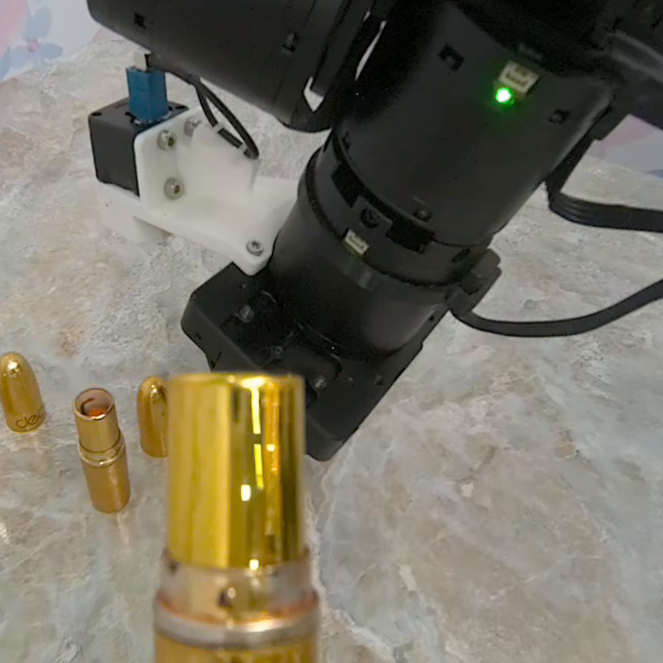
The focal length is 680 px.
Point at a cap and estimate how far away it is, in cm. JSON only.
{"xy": [234, 415], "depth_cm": 7.2}
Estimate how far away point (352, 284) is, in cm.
20.2
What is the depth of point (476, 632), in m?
0.268
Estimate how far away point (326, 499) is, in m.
0.311
